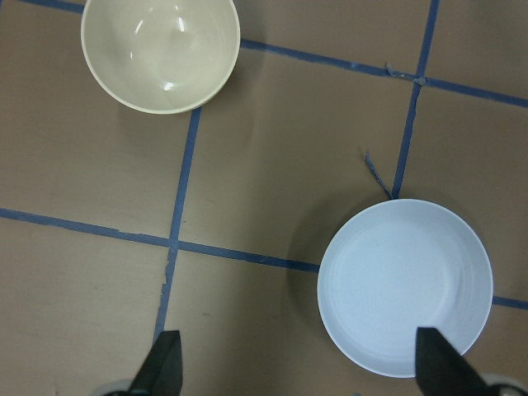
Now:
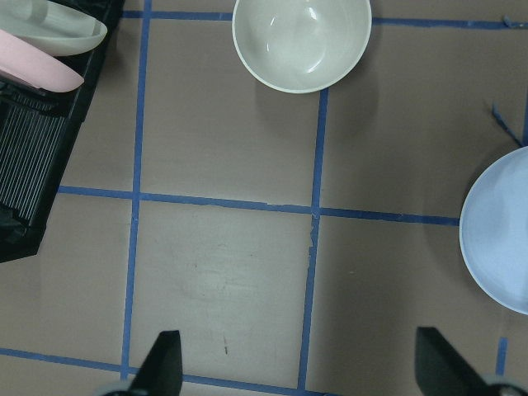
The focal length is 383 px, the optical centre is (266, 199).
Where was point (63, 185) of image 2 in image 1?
out of view
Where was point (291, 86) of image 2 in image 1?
[151, 104]
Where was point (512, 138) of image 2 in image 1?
[382, 188]
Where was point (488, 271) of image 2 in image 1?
[346, 323]
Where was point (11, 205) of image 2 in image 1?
out of view
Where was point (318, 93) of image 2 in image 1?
[189, 115]
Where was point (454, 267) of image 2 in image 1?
[314, 316]
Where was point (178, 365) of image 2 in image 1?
on the gripper
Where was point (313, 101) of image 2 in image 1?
[183, 124]
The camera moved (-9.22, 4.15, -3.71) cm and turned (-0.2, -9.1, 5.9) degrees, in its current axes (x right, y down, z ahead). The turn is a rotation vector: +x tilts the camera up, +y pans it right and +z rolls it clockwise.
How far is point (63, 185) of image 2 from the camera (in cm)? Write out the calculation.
In image 1: out of view, so can't triangulate
Estimated depth ≈ 52.0 cm
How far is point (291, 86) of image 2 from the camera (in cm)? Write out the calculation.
In image 1: (151, 104)
Lens distortion: small
Without the rotation = (151, 104) rotated by (0.2, 9.1, -5.9) degrees = (206, 115)
Disparity in x = 206 - 291 = -85 px
Pixels from centre = 206 - 266 = -60 px
Depth = (focal length * move right - pixels from centre * move ahead) / disparity = (383 * (-9.22) - (-60) * (-3.71)) / (-85) = (-3531.26 - 222.6) / (-85) = -3753.86 / (-85) = 44.2 cm
